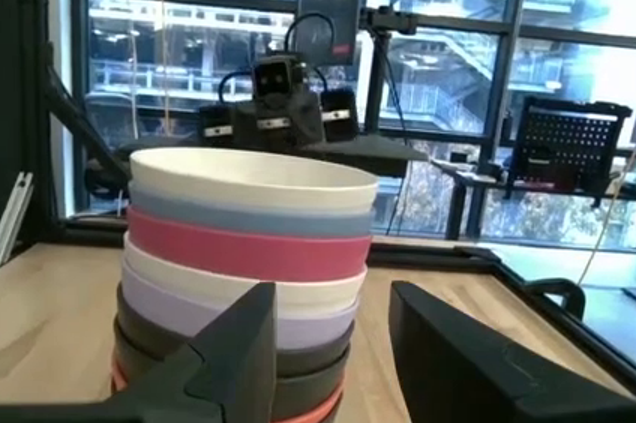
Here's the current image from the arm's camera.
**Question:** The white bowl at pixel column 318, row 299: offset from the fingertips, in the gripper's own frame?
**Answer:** right: 0.3 cm, down: 6.6 cm, forward: 11.5 cm

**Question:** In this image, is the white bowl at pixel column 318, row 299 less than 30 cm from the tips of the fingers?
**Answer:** yes

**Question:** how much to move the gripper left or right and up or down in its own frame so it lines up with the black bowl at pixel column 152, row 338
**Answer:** left: 8.3 cm, down: 9.2 cm

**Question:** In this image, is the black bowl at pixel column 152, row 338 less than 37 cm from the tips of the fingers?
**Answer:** yes

